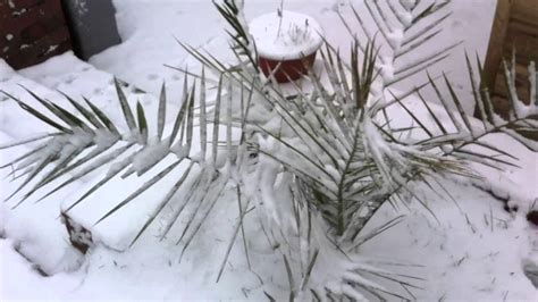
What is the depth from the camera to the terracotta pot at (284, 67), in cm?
259.2
